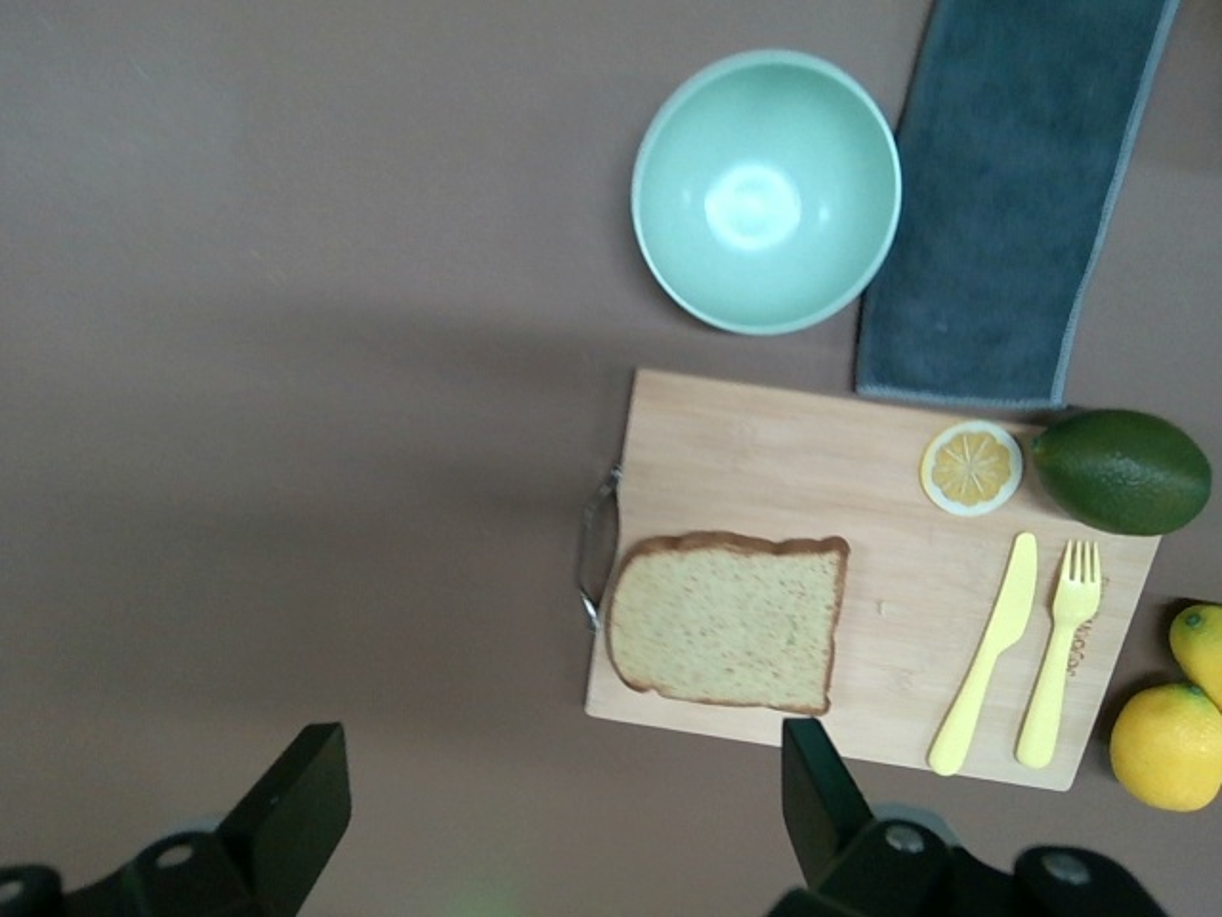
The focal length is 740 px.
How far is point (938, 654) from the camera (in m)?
0.472
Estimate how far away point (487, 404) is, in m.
0.458
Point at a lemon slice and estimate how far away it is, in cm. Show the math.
Pixel: (974, 459)
Endpoints: (937, 503), (1007, 433)
Size in the image = sqrt((1007 - 937)^2 + (503 - 433)^2) = 99 px
Actual size ≈ 5.6 cm
Distance from the camera = focal length * actual size / size in the image = 740 * 5.6 / 99 = 41.9 cm
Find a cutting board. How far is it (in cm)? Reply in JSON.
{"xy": [753, 459], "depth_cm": 44.7}
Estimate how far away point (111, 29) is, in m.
0.415
